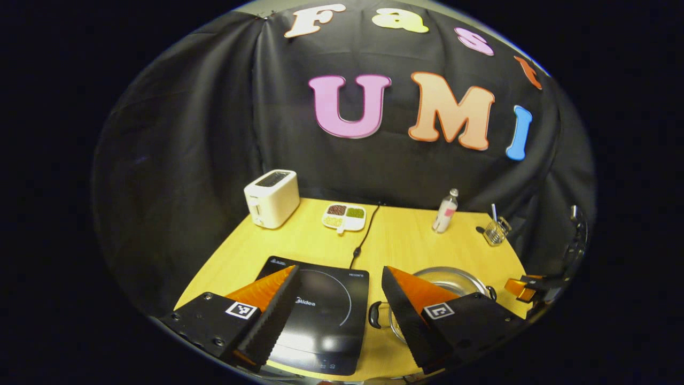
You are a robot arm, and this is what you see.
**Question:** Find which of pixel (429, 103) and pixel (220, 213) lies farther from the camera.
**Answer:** Pixel (220, 213)

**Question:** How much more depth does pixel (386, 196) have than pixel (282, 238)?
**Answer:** 0.18 meters

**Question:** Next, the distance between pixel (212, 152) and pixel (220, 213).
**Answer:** 0.26 meters

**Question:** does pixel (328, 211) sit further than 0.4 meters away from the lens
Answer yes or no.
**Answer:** Yes

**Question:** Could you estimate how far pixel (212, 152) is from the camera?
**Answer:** 0.47 meters

